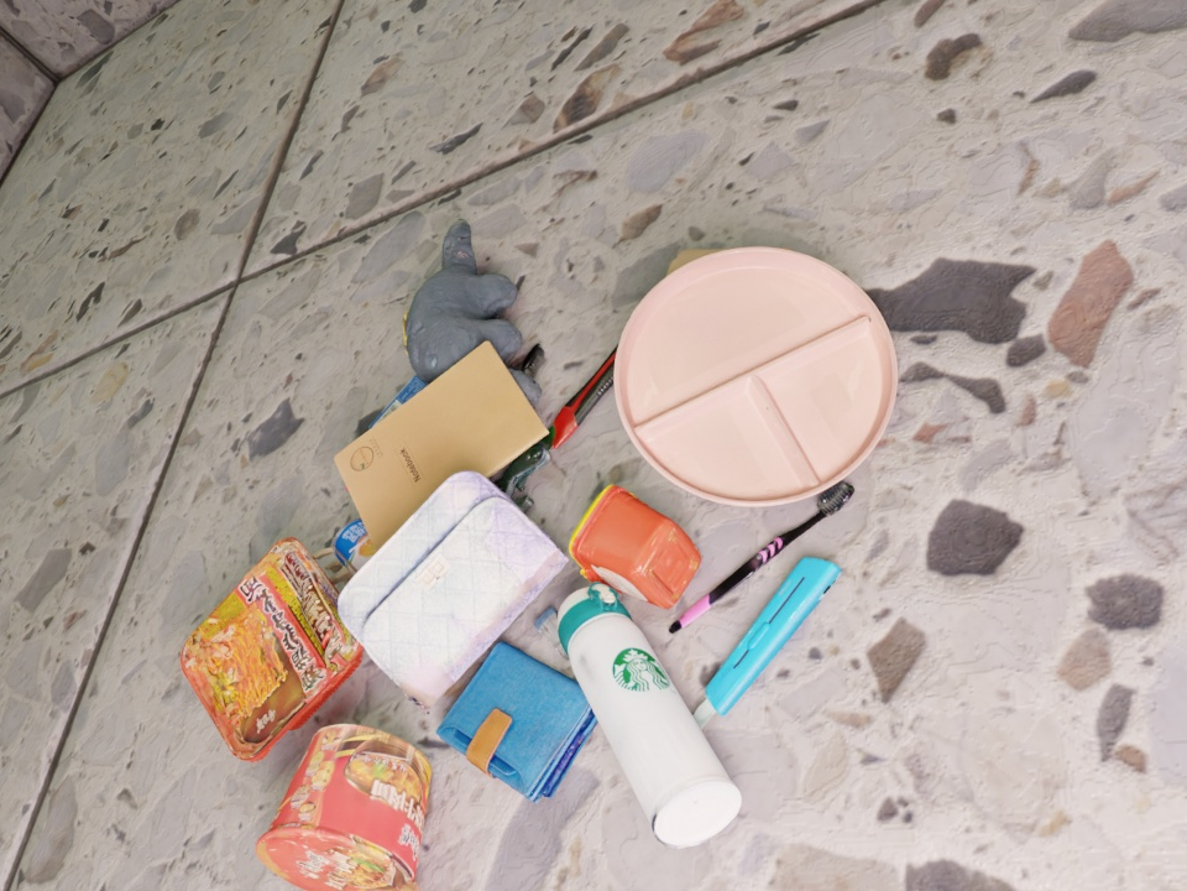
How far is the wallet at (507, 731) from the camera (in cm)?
96.4
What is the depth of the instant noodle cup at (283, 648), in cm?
114.5
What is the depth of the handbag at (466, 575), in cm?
103.1
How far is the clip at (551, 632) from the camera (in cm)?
100.1
